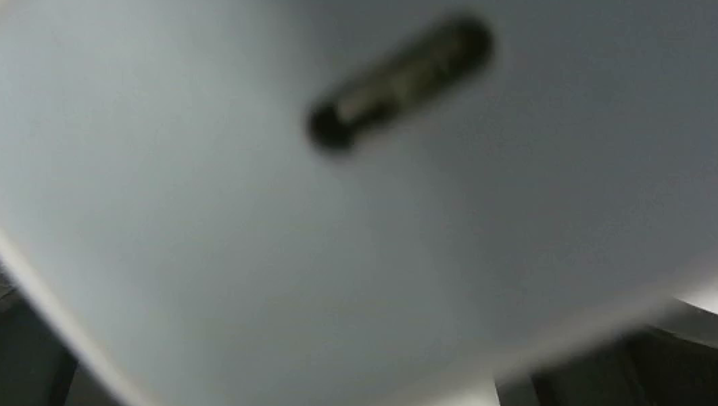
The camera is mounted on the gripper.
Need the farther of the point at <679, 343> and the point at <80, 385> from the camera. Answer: Looks like the point at <80, 385>.
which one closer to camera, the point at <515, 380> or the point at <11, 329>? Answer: The closer one is the point at <11, 329>.
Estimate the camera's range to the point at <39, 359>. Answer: It's 9.2 cm away.
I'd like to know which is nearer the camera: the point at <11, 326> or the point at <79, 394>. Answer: Pretty sure it's the point at <11, 326>.
